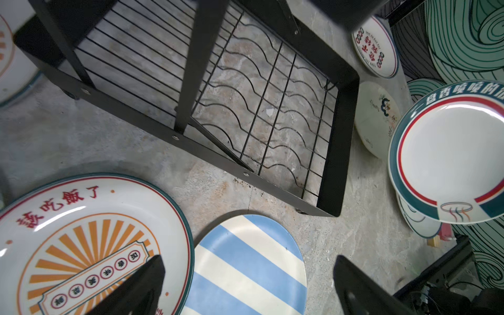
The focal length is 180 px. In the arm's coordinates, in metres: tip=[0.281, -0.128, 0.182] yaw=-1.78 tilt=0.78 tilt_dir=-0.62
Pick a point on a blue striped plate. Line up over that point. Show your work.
Blue striped plate: at (249, 278)
Going straight down, the gripper lands at: (201, 229)
Offset right in the image ≈ 0.074 m
Offset up in the image ≈ -0.068 m
Image right, in the arm's axes = (cos(yaw), sin(yaw)) = (cos(-1.78), sin(-1.78)) = (-0.208, -0.978)
Image up, in the arm's axes = (-sin(yaw), cos(yaw)) = (0.978, -0.208)
Move = offset right * image right + offset up * image up = 0.074 * (-0.208, -0.978) + (-0.068) * (0.978, -0.208) = (-0.082, -0.058) m
New position = tip + move = (0.281, -0.128) + (-0.082, -0.058) = (0.199, -0.186) m
Length of the move = sqrt((-0.082)^2 + (-0.058)^2) = 0.100 m
Lined up before moving (within 0.02 m)? 0.100 >= 0.02, so no
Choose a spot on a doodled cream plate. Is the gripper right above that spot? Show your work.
Doodled cream plate: at (81, 231)
Going straight down, the gripper lands at: (201, 229)
Offset right in the image ≈ -0.133 m
Offset up in the image ≈ 0.005 m
Image right, in the arm's axes = (cos(yaw), sin(yaw)) = (cos(-1.78), sin(-1.78)) = (-0.208, -0.978)
Image up, in the arm's axes = (-sin(yaw), cos(yaw)) = (0.978, -0.208)
Move = offset right * image right + offset up * image up = -0.133 * (-0.208, -0.978) + 0.005 * (0.978, -0.208) = (0.033, 0.129) m
New position = tip + move = (0.281, -0.128) + (0.033, 0.129) = (0.314, 0.001) m
Length of the move = sqrt(0.033^2 + 0.129^2) = 0.133 m
Lined up (within 0.02 m)? 0.133 >= 0.02, so no
